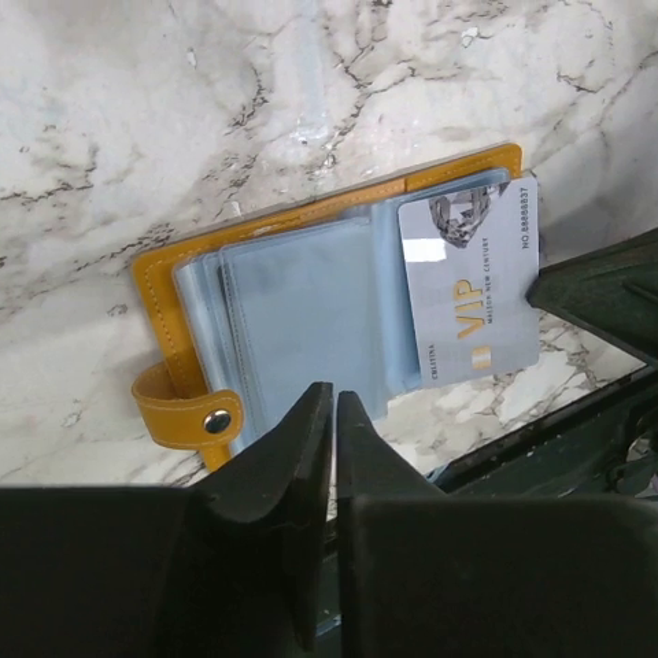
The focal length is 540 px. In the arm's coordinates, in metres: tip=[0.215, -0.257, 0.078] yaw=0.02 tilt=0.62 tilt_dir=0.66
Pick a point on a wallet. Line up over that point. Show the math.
Wallet: at (272, 305)
Where the gripper would land: (259, 322)
Gap right in the picture ~ 0.005 m
Gap up in the picture ~ 0.006 m
Picture right, in the arm's axes = (cos(yaw), sin(yaw)) = (cos(0.02), sin(0.02)) = (1.000, 0.020)
Picture up, in the arm's axes = (-sin(yaw), cos(yaw)) = (-0.020, 1.000)
Move = gap right * picture right + gap up * picture up = 0.005 * (1.000, 0.020) + 0.006 * (-0.020, 1.000) = (0.005, 0.006) m
Target = tip + move = (0.215, -0.257) + (0.005, 0.006) = (0.220, -0.251) m
Length of the move = sqrt(0.005**2 + 0.006**2) = 0.008 m
Already lined up (within 0.02 m)? 0.008 < 0.02, so yes
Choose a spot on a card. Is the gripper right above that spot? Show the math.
Card: at (469, 243)
Where the gripper would land: (259, 322)
Gap right in the picture ~ 0.087 m
Gap up in the picture ~ 0.015 m
Picture right, in the arm's axes = (cos(yaw), sin(yaw)) = (cos(0.02), sin(0.02)) = (1.000, 0.020)
Picture up, in the arm's axes = (-sin(yaw), cos(yaw)) = (-0.020, 1.000)
Move = gap right * picture right + gap up * picture up = 0.087 * (1.000, 0.020) + 0.015 * (-0.020, 1.000) = (0.087, 0.017) m
Target = tip + move = (0.215, -0.257) + (0.087, 0.017) = (0.302, -0.240) m
Length of the move = sqrt(0.087**2 + 0.017**2) = 0.089 m
Lined up (within 0.02 m)? 0.089 >= 0.02, so no
